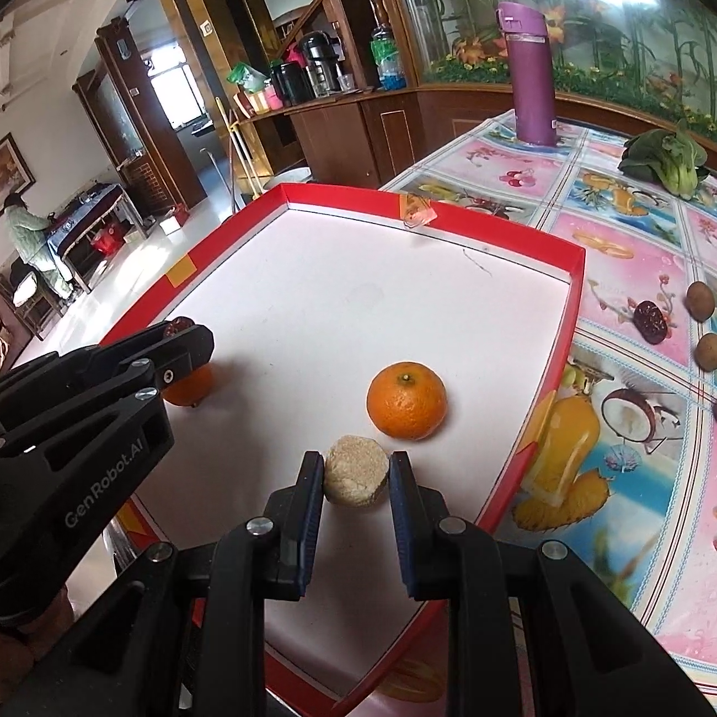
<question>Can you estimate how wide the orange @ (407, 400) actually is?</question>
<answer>about 1.3 inches</answer>
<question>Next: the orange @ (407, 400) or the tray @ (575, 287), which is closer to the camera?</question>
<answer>the orange</answer>
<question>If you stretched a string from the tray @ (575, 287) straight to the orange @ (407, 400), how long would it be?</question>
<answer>about 4.7 inches</answer>
